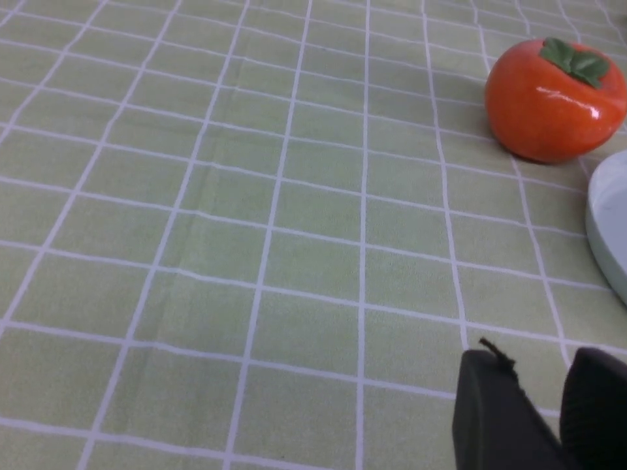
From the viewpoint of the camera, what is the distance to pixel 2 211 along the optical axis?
9.93 inches

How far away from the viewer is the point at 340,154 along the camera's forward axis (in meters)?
0.325

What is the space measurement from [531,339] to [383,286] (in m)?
0.067

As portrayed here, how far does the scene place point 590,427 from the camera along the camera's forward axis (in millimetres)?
102

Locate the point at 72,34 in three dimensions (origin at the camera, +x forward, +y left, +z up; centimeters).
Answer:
(36.8, 15.0, 12.5)

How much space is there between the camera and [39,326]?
215 mm

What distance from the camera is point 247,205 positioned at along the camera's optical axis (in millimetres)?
282

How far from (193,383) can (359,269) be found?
92 millimetres

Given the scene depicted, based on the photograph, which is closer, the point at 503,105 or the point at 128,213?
the point at 128,213

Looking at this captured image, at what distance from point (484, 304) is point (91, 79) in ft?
0.810

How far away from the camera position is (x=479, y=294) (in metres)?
0.268

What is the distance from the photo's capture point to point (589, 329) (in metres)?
0.265

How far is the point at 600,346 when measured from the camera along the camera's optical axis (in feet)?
0.850

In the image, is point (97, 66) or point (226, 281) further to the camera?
point (97, 66)

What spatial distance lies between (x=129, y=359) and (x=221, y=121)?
16.0cm

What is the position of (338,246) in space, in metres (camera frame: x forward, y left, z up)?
(0.274, -0.012, -0.005)

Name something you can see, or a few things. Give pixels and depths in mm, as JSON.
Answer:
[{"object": "tablecloth", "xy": [145, 228], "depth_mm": 260}, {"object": "persimmon", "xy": [554, 101], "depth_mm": 318}]

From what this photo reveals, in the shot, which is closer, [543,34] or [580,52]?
[580,52]
